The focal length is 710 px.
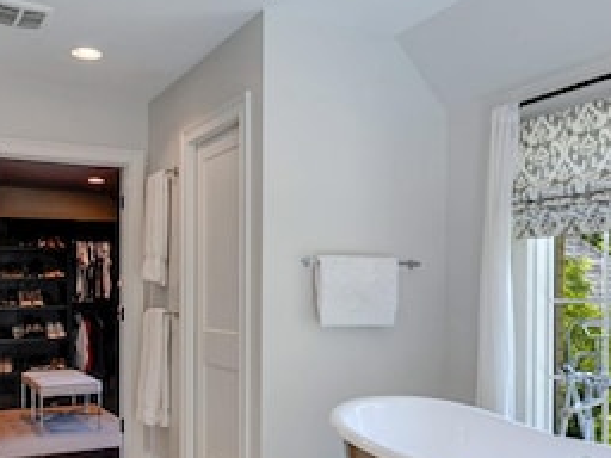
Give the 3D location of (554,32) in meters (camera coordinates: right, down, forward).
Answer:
(1.00, -0.78, 3.01)

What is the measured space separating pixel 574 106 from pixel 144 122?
2655 millimetres

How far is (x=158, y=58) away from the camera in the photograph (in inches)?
153

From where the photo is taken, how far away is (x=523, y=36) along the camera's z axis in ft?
10.2

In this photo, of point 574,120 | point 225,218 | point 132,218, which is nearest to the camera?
point 574,120

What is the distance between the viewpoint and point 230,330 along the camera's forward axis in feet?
11.4

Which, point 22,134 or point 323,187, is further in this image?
point 22,134

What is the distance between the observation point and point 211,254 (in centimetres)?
375

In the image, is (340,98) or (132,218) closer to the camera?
(340,98)

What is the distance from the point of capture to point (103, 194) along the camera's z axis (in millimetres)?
7246

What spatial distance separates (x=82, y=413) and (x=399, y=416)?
4257 millimetres

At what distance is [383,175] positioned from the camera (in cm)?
352

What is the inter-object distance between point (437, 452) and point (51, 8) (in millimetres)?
2560

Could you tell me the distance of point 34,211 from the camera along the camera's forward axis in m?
6.94

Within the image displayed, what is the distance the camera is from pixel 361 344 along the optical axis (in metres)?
3.37

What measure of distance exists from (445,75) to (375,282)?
108 centimetres

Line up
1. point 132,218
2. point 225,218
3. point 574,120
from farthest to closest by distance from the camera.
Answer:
1. point 132,218
2. point 225,218
3. point 574,120

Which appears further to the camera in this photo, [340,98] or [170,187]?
[170,187]

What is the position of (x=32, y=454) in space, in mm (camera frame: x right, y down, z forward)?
(-1953, 1612, 4820)

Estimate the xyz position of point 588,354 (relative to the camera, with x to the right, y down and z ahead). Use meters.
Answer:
(1.18, 0.53, 2.97)

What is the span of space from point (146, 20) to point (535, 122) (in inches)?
71.4

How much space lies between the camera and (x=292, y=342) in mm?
3170

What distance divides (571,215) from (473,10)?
3.19ft
